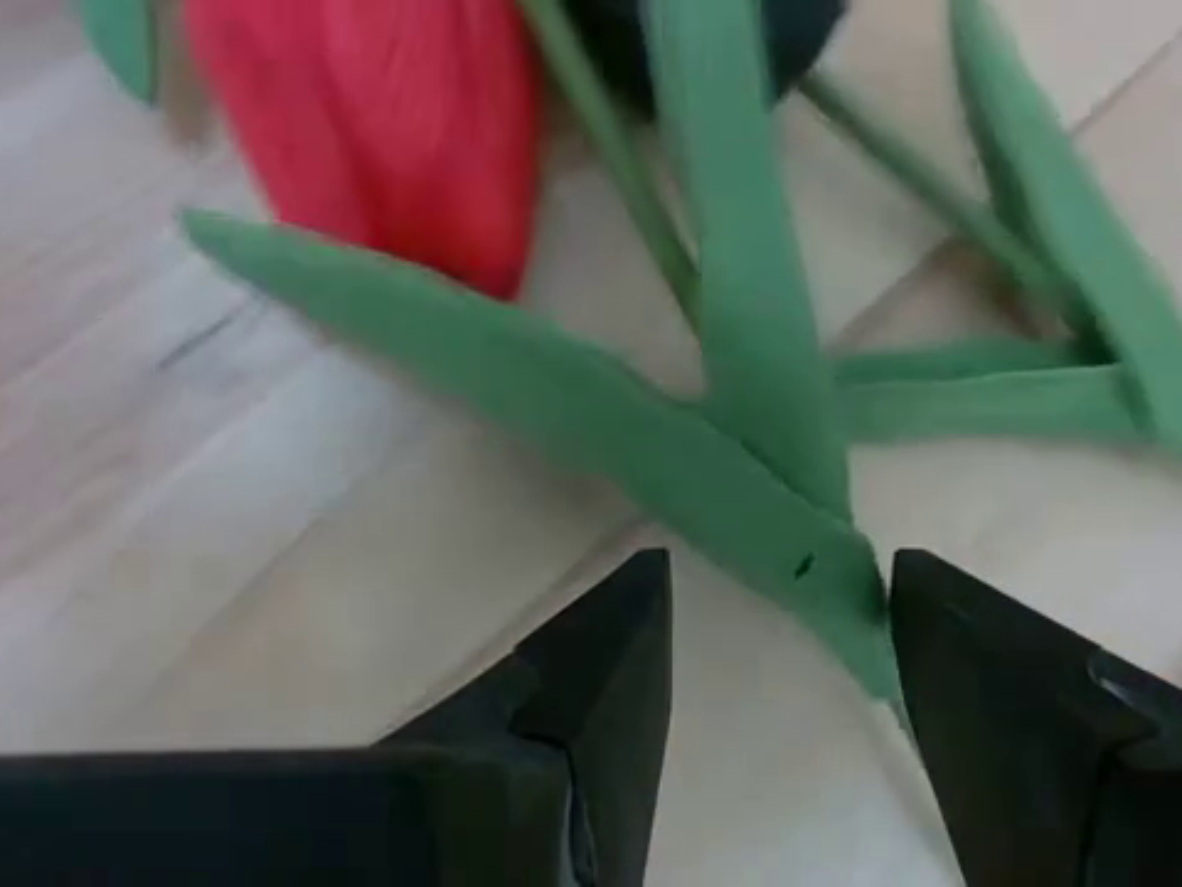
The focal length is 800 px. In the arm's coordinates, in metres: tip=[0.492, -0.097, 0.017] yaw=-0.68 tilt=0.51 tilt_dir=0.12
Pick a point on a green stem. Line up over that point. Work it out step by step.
Green stem: pixel (838, 580)
Spot straight below the gripper: (783, 589)
Error right in the image ≈ 0.007 m
Error up in the image ≈ 0.001 m
Image right, in the arm's axes = (cos(yaw), sin(yaw)) = (cos(-0.68), sin(-0.68)) = (0.778, -0.629)
Image up, in the arm's axes = (-sin(yaw), cos(yaw)) = (0.629, 0.778)
Move = error right × image right + error up × image up = 0.007 × (0.778, -0.629) + 0.001 × (0.629, 0.778) = (0.006, -0.004) m
Target = tip + move = (0.492, -0.097) + (0.006, -0.004) = (0.498, -0.101) m
Length of the move = √(0.006² + (-0.004)²) = 0.007 m
Lined up before moving (within 0.02 m)? 0.007 < 0.02, so yes
